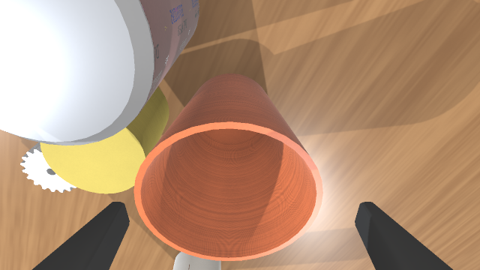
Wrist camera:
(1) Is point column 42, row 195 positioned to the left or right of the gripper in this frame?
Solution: left
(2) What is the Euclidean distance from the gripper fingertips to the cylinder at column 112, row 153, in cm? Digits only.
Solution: 8.9
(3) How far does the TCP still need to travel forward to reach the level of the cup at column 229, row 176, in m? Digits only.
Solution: 0.074
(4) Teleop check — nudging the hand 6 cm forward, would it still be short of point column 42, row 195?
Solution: yes
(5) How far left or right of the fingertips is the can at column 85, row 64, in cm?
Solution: left by 4.2
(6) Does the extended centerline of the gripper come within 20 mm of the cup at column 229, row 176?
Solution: no
